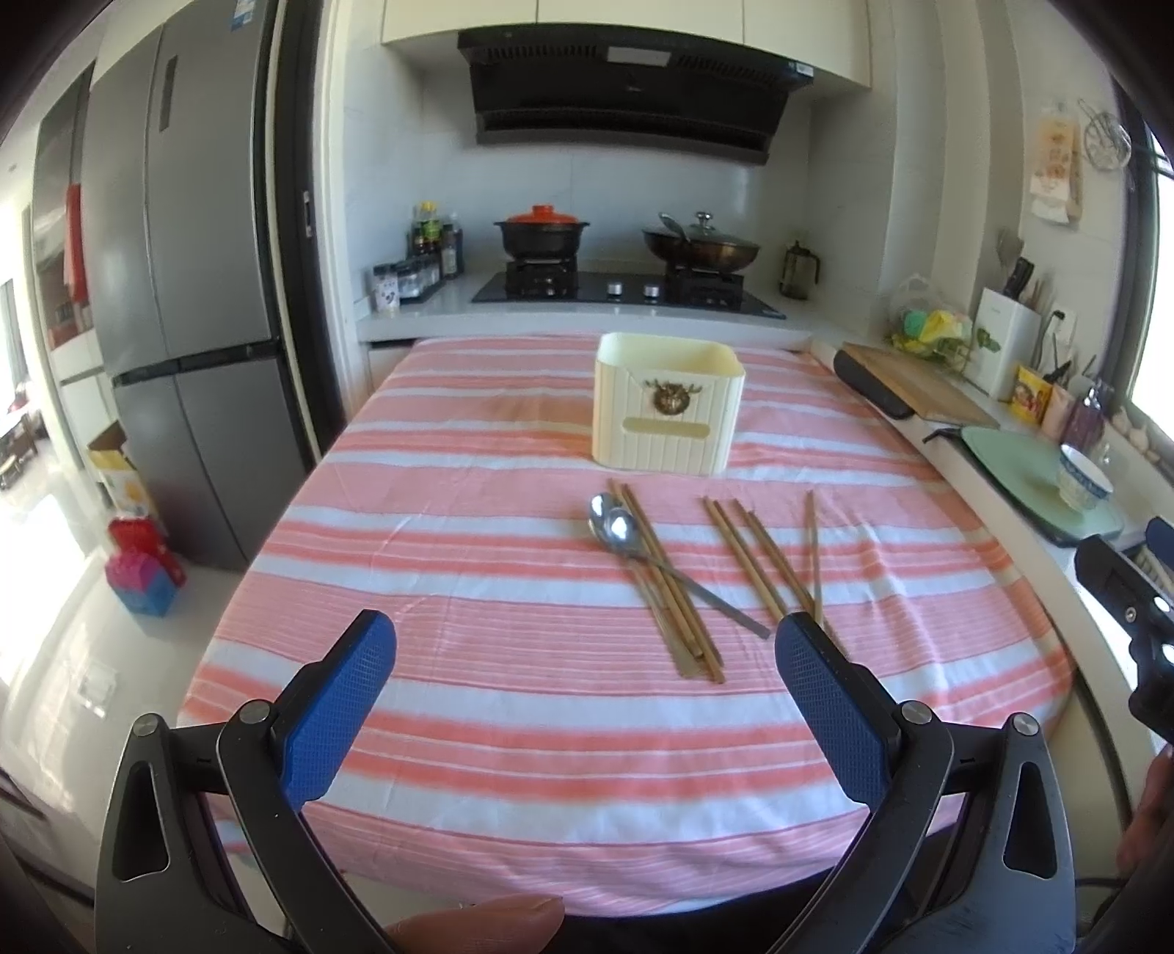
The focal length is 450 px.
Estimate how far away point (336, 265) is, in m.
0.736
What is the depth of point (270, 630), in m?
0.302
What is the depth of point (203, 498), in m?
1.053
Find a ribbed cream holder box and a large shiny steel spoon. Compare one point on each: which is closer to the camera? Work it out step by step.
Ribbed cream holder box: pixel (666, 395), depth ≈ 45.9 cm
Large shiny steel spoon: pixel (613, 525), depth ≈ 39.7 cm
Comparison: 39.7 < 45.9
Answer: large shiny steel spoon
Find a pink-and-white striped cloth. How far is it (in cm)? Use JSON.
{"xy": [536, 746], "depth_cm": 25.5}
